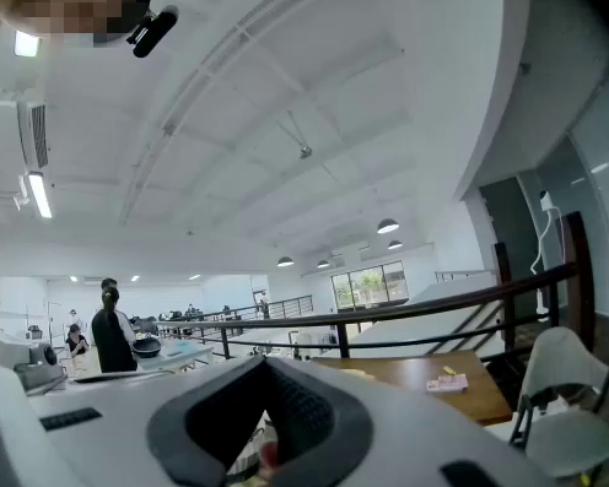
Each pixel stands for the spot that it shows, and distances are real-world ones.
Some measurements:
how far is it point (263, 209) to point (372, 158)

2.94 m

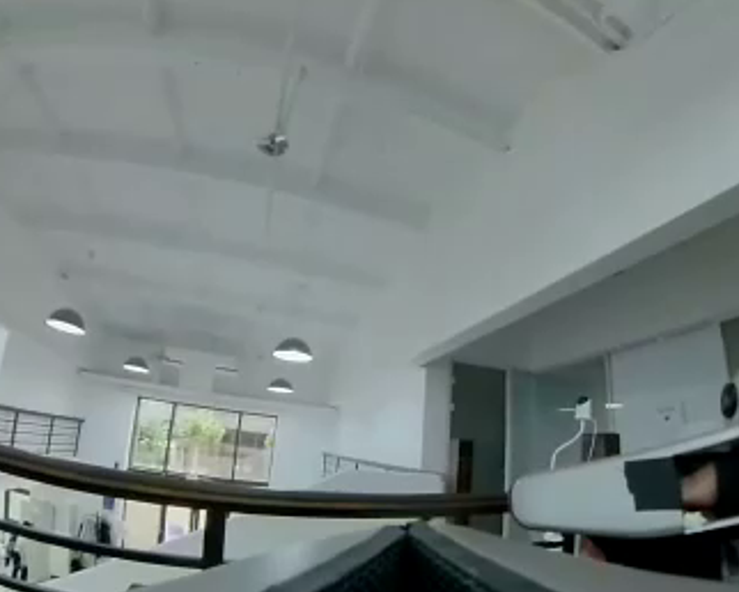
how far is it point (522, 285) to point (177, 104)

3.15 m

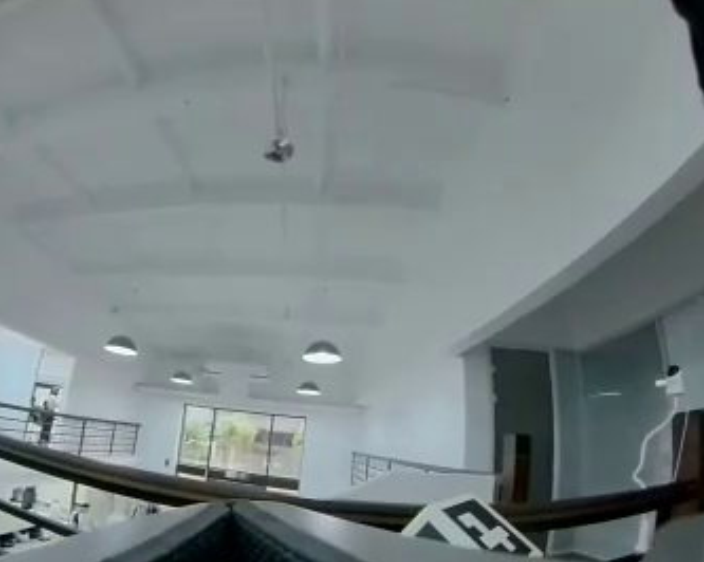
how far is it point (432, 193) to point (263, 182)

1.79 m

